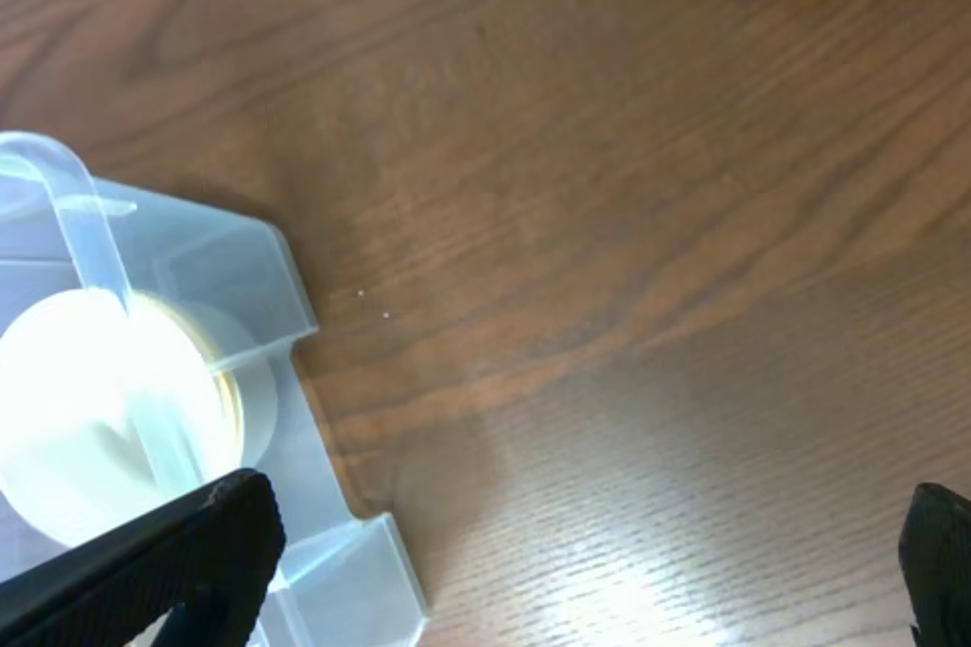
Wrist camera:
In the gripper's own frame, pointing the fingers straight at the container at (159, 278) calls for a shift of 7.2 inches to the left and 1.5 inches down.
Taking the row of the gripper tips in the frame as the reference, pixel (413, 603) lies below it.
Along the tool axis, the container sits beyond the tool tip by 7.3 inches.
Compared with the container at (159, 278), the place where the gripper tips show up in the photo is lower.
